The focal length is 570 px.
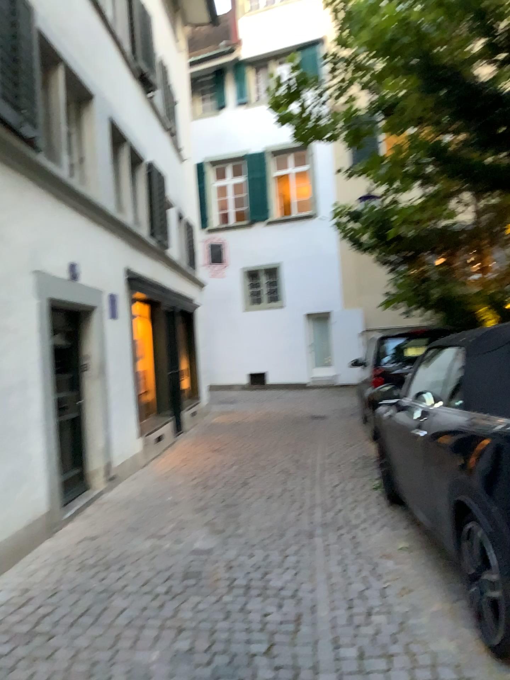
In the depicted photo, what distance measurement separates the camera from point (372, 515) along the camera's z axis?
4484mm

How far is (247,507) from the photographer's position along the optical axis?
4.96 m

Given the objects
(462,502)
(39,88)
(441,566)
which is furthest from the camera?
(39,88)

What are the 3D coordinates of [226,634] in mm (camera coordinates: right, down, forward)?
(-137, 1473, 2756)

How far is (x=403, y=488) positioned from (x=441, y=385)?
1.16 m

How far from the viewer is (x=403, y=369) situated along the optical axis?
4.25 metres

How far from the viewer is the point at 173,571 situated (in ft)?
11.7

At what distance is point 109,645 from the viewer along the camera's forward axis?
8.72ft

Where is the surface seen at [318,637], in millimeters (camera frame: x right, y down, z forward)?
(309, 1450, 2689)

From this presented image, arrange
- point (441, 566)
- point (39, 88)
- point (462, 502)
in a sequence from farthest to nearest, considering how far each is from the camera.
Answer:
point (39, 88) > point (441, 566) > point (462, 502)

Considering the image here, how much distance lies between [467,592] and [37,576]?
2563 millimetres

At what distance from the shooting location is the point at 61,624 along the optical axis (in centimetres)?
288

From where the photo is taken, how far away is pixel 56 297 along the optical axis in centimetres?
489

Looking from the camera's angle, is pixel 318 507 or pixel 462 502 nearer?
pixel 462 502

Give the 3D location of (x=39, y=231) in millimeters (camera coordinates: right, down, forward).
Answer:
(-1728, -819, 4566)

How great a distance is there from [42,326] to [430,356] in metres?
2.97

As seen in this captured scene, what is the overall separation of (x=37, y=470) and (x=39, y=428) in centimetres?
32

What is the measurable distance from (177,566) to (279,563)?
654 millimetres

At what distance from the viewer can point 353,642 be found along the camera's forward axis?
2.62 m

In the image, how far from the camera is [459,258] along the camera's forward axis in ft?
12.5

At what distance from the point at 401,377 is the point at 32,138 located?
10.8 ft
